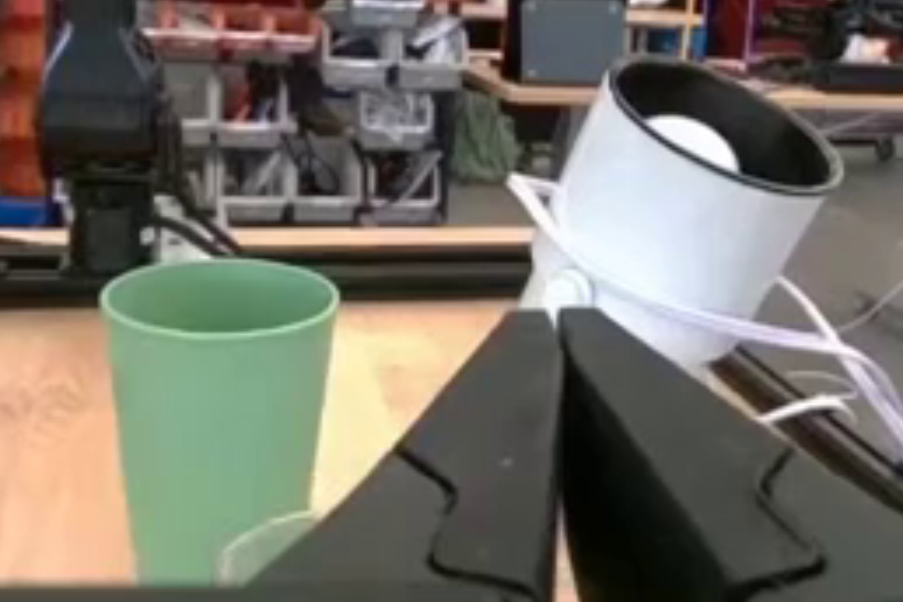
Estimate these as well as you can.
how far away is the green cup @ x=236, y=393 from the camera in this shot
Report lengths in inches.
15 inches
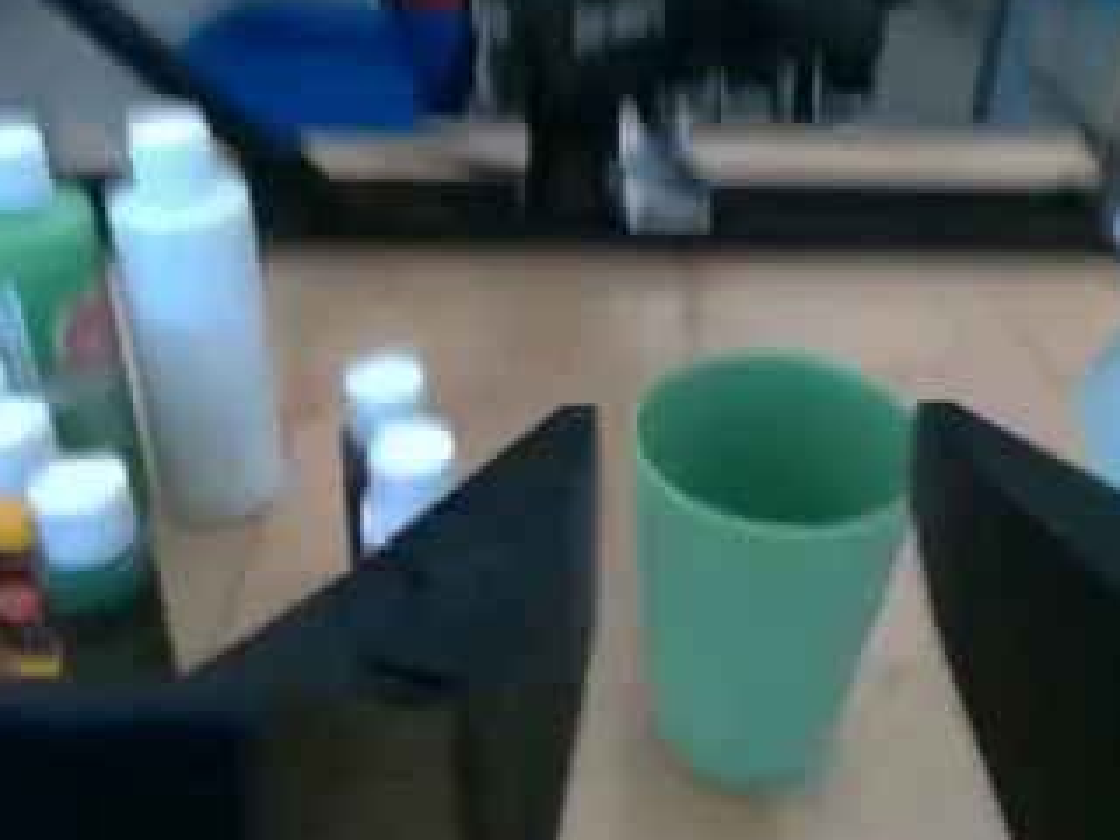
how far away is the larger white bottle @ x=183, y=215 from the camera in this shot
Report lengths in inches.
16 inches
